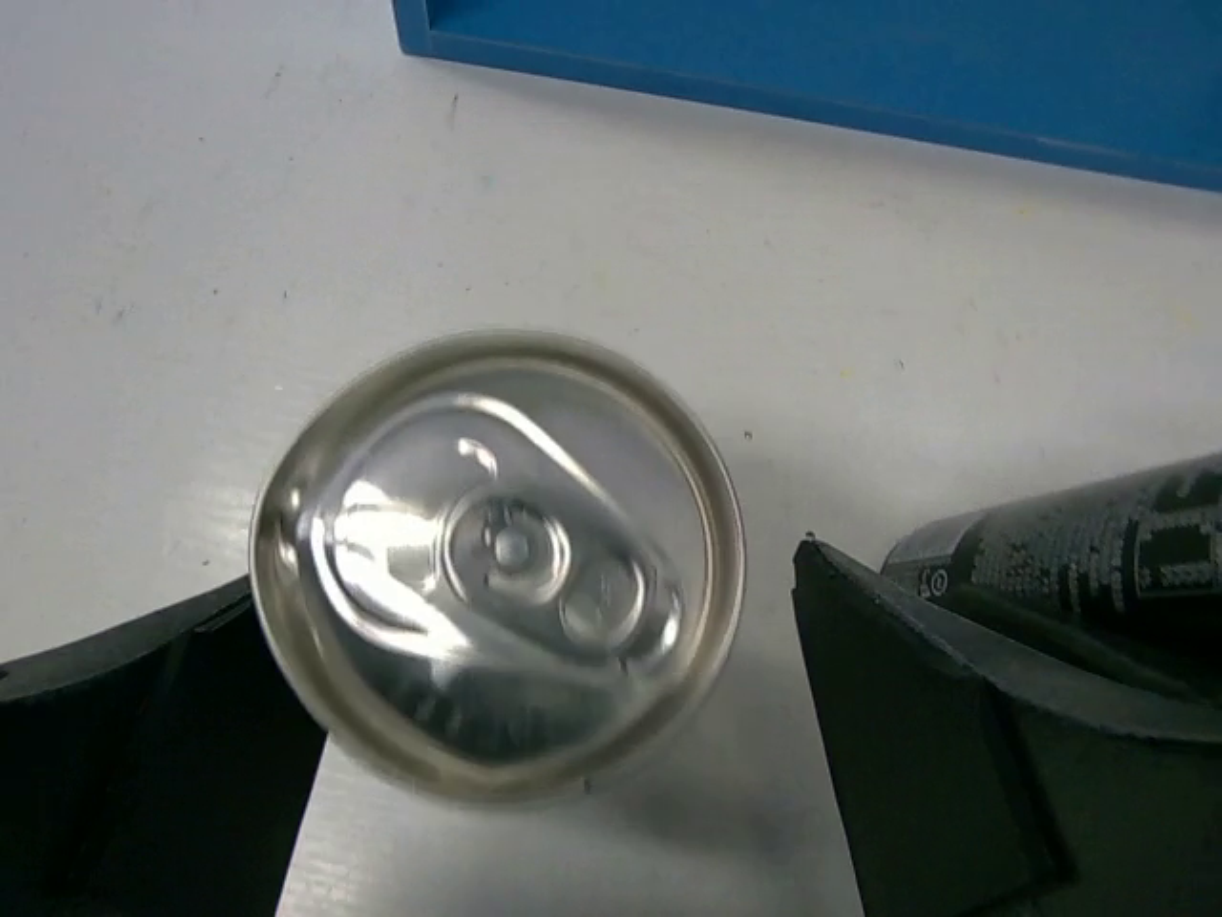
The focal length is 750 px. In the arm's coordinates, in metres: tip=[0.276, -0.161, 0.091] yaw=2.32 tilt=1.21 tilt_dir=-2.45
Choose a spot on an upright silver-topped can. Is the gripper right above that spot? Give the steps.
Upright silver-topped can: pixel (497, 564)
Going straight down, the gripper lands at: (578, 552)
Gap right in the image ~ -0.016 m
Gap up in the image ~ -0.013 m
Image right, in the arm's axes = (cos(yaw), sin(yaw)) = (cos(2.32), sin(2.32)) = (-0.681, 0.732)
Image up, in the arm's axes = (-sin(yaw), cos(yaw)) = (-0.732, -0.681)
Move = gap right * image right + gap up * image up = -0.016 * (-0.681, 0.732) + (-0.013) * (-0.732, -0.681) = (0.020, -0.003) m
Goal = tip + move = (0.276, -0.161) + (0.020, -0.003) = (0.296, -0.164) m
Length of the move = sqrt(0.020**2 + (-0.003)**2) = 0.02022 m
Lined up (within 0.02 m)? 0.02022 >= 0.02, so no
